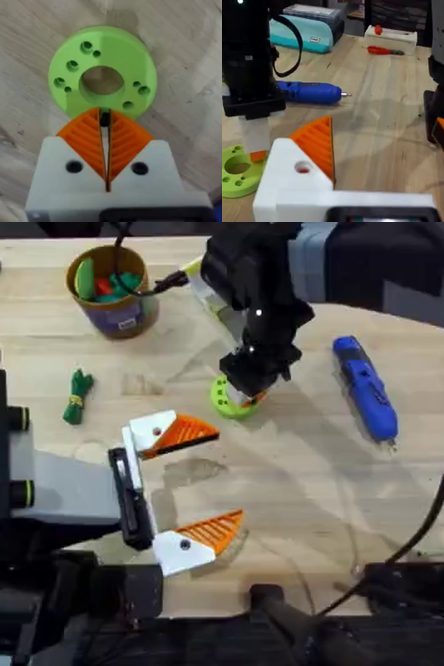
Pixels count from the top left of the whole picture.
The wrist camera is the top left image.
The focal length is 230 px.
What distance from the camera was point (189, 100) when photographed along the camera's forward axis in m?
0.208

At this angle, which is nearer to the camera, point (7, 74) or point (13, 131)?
point (7, 74)

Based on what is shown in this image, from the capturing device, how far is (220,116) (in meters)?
0.217

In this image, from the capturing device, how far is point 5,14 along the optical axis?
0.559ft

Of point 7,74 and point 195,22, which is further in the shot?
point 7,74

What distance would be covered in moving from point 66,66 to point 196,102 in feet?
0.397

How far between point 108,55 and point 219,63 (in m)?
0.093

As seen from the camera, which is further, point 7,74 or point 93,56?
point 7,74

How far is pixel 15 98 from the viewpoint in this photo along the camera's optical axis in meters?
0.214

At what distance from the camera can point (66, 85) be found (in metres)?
0.197

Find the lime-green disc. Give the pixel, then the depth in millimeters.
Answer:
[102,79], 197 millimeters

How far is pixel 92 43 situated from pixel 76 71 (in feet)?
0.086

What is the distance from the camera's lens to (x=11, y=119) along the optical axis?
0.230 m

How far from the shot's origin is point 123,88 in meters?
0.195

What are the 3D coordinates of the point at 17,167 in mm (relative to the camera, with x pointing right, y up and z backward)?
(-114, -69, -272)

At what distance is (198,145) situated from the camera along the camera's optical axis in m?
0.239

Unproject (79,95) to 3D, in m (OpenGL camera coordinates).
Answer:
(-0.028, 0.014, -0.202)

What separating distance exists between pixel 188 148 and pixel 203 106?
53 mm
